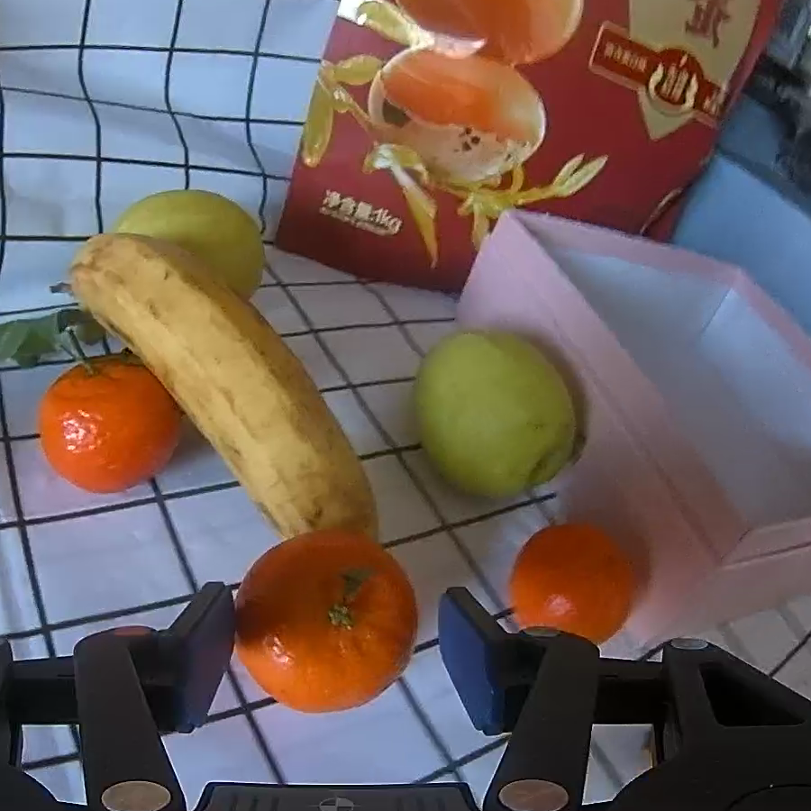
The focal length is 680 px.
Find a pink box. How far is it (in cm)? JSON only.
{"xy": [749, 480], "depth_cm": 30.9}
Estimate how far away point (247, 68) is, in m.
0.324
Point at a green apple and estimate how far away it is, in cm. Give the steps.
Position in the image: (494, 407)
Edge pixels: (480, 331), (511, 494)
Apparent span = √((511 - 480)² + (494 - 331)²) = 166 px
True span ≈ 5.9 cm
Depth = focal length · true span / apparent span = 680 · 5.9 / 166 = 24.2 cm
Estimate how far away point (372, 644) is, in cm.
13.5
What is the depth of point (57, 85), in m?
0.273
